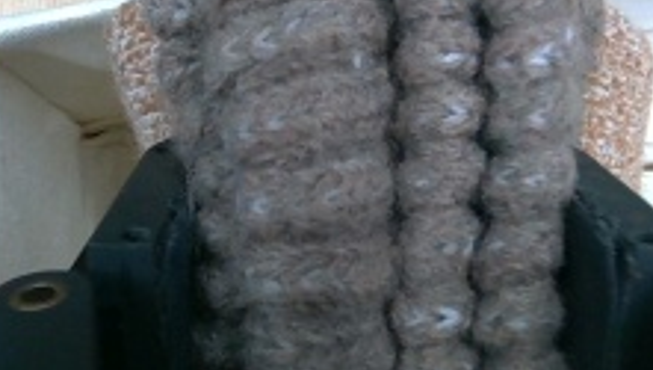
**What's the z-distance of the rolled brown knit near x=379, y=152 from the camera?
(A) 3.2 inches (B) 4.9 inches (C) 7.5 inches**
(A) 3.2 inches

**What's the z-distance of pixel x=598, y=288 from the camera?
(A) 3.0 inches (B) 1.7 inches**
(A) 3.0 inches

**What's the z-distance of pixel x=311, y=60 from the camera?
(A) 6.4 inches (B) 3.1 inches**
(B) 3.1 inches

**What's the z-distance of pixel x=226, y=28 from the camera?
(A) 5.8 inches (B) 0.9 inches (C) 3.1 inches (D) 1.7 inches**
(C) 3.1 inches

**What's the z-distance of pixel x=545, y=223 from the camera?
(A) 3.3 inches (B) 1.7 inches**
(A) 3.3 inches

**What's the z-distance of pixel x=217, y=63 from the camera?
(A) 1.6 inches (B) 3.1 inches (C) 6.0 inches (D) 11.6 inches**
(B) 3.1 inches

